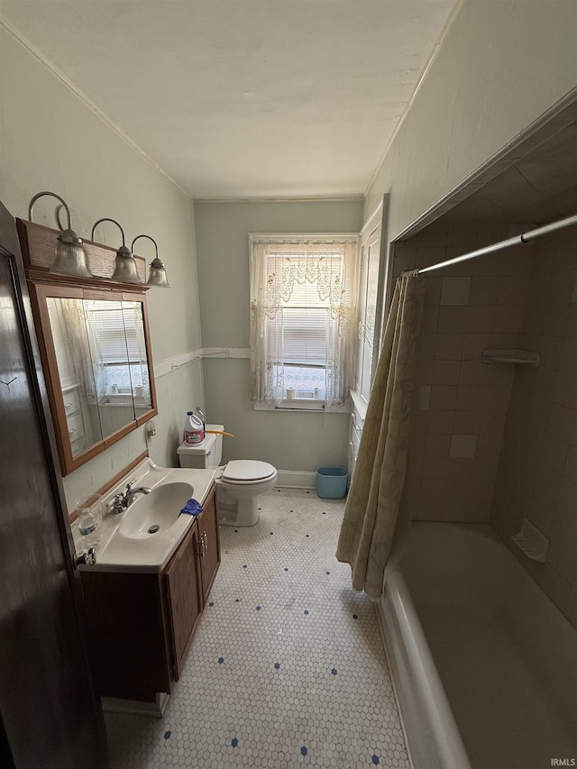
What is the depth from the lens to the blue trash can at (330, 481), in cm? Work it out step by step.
Opposite edges: (332, 466), (332, 500)
Physical span across the view ≈ 29.9 cm
Apparent span = 500 − 466 = 34 px
Focal length ≈ 310 px
Depth = focal length × physical span ÷ apparent span = 310 × 29.9 ÷ 34 = 272.6 cm
